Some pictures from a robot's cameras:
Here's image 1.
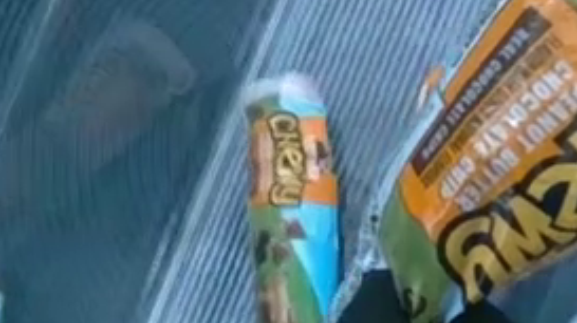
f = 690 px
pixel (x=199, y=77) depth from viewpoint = 26.9 cm
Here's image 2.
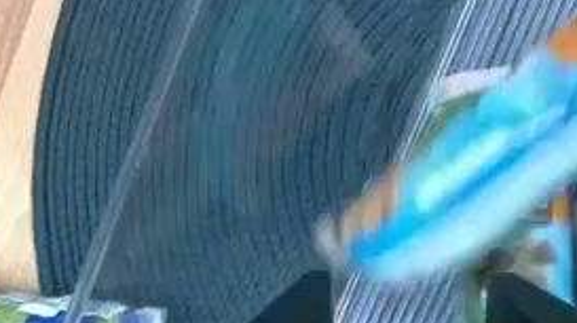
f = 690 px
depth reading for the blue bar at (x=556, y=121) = 16.4 cm
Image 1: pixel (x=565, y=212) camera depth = 7.8 cm
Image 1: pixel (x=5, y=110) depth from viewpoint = 28.6 cm
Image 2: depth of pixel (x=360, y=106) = 22.5 cm
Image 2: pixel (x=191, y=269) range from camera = 24.8 cm
